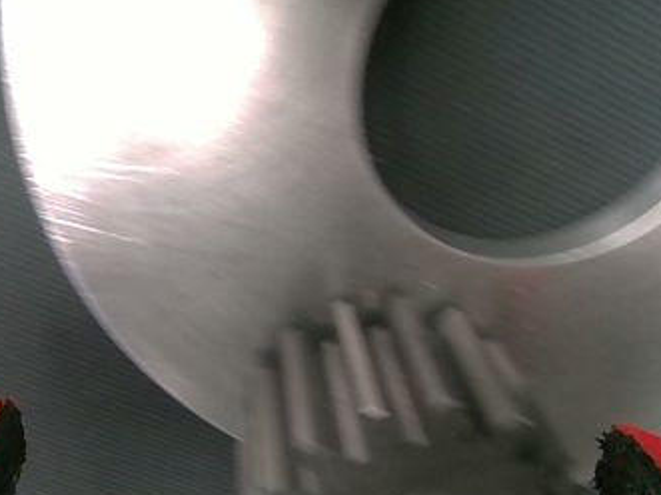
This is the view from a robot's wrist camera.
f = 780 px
- Camera distance of the spot at [48, 320]? (Unit: millimetres) Number only.
= 111
- Checking: how far is the spot at [492, 134] from my camera right now? (Unit: millimetres) Number only.
= 109
- Depth of the spot at [162, 316] from the viewer? (Unit: millimetres) Number only.
= 107
- depth of the spot at [38, 312]
(Unit: millimetres) Number only.
= 111
- Judge whether the spot at [276, 26] lies more than 40 millimeters away from the camera. (Y/N)
= Y
- What is the direct line distance between the spot at [126, 298] and the spot at [276, 26]? (Unit: millimetres) Number only.
= 42
- From where this photo was taken, how far away is the spot at [88, 54]? (Unit: millimetres) Number only.
= 91
